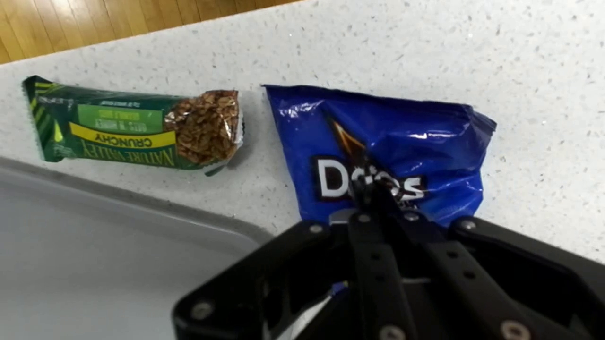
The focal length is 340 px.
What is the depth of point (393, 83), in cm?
19.2
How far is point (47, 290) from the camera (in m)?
0.289
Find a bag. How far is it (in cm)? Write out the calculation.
Location: (156, 130)
Edge pixels: (33, 118), (242, 134)
Apparent size = √((242 − 33)² + (134 − 118)²) = 210 px
Actual size ≈ 13.3 cm
Depth = focal length × actual size / apparent size = 340 × 13.3 / 210 = 21.5 cm
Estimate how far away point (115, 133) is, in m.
0.201
